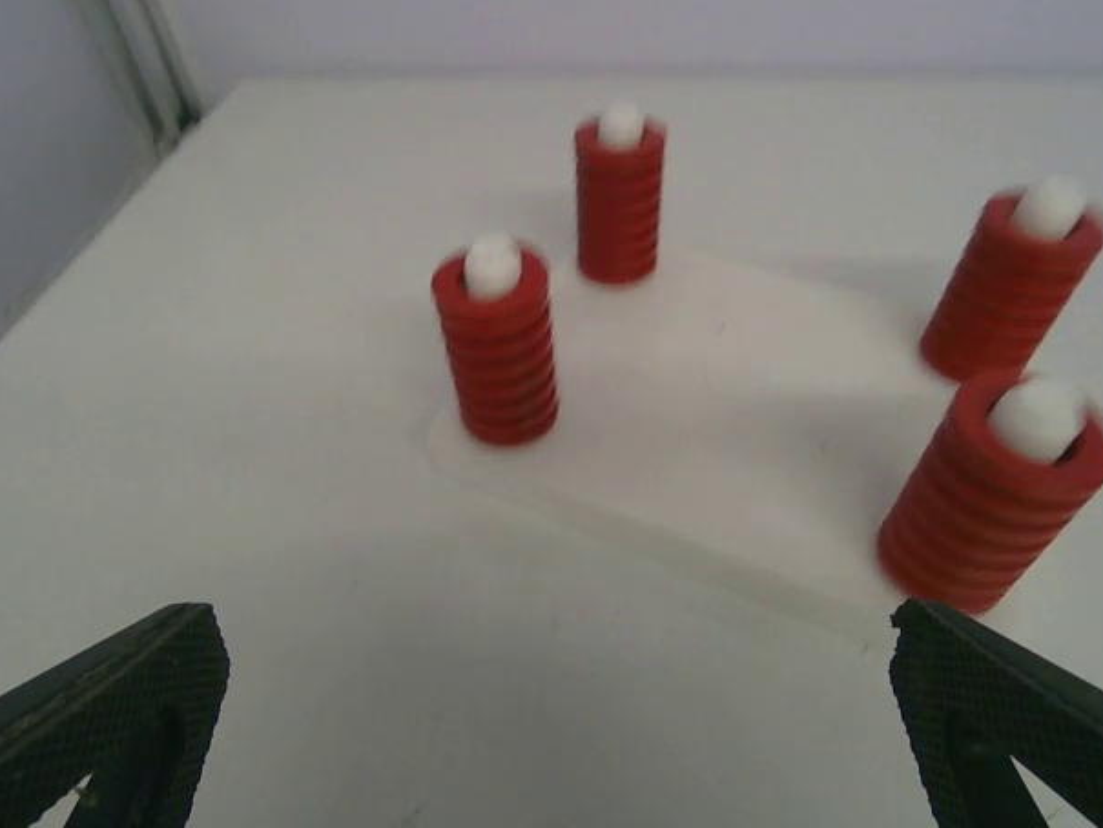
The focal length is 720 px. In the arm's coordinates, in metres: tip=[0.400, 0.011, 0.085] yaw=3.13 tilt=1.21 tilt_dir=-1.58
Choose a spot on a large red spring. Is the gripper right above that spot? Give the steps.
Large red spring: pixel (1014, 279)
Where the gripper would land: (564, 814)
Gap right in the image: about 0.122 m
Gap up in the image: about 0.108 m
Image right, in the arm's axes = (cos(yaw), sin(yaw)) = (cos(3.13), sin(3.13)) = (-1.000, 0.012)
Image up, in the arm's axes = (-sin(yaw), cos(yaw)) = (-0.012, -1.000)
Move = gap right * image right + gap up * image up = 0.122 * (-1.000, 0.012) + 0.108 * (-0.012, -1.000) = (-0.123, -0.107) m
Target = tip + move = (0.400, 0.011) + (-0.123, -0.107) = (0.277, -0.096) m
Distance to move = sqrt((-0.123)^2 + (-0.107)^2) = 0.163 m
Lined up (within 0.02 m)? 0.163 >= 0.02, so no
